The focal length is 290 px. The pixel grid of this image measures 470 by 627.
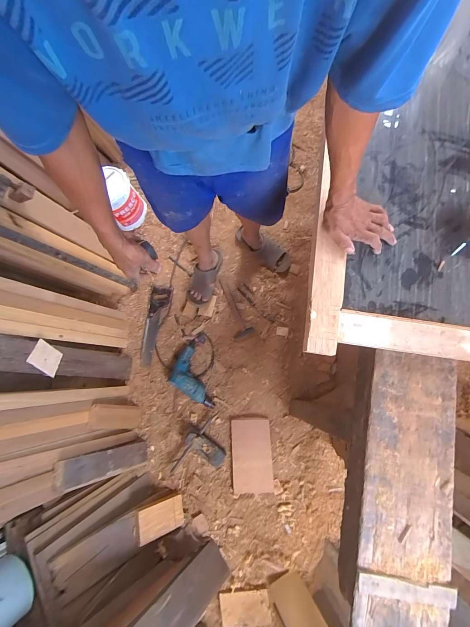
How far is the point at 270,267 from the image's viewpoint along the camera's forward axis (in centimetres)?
128.9

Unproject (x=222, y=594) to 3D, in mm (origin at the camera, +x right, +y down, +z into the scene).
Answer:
(-43, 931, 965)

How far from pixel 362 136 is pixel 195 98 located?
0.28 m

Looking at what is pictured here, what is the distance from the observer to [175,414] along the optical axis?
1.15 metres

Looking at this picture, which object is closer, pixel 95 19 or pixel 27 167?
pixel 95 19

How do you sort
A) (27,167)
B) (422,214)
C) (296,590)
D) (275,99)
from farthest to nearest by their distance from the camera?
(27,167)
(296,590)
(422,214)
(275,99)

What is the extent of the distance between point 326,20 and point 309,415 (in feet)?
2.95

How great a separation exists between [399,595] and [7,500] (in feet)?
2.78

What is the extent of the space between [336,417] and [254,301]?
0.60 meters

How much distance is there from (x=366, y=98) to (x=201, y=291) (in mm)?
922

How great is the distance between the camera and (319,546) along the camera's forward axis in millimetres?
1010

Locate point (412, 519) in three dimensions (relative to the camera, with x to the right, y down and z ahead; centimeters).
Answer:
(35.1, 40.9, 57.6)

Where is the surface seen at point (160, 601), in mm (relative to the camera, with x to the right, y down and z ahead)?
(-202, 777, 785)

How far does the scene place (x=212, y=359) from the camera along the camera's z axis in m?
1.20

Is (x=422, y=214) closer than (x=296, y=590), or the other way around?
(x=422, y=214)

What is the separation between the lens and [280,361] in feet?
3.96

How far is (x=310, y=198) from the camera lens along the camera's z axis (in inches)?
52.90

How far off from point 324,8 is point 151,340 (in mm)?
1117

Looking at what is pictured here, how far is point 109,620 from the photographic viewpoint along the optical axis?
77.2 centimetres

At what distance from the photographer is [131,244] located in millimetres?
610

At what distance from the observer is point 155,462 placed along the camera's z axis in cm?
110.6

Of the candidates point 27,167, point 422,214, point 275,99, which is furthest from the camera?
point 27,167

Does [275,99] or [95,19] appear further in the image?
[275,99]
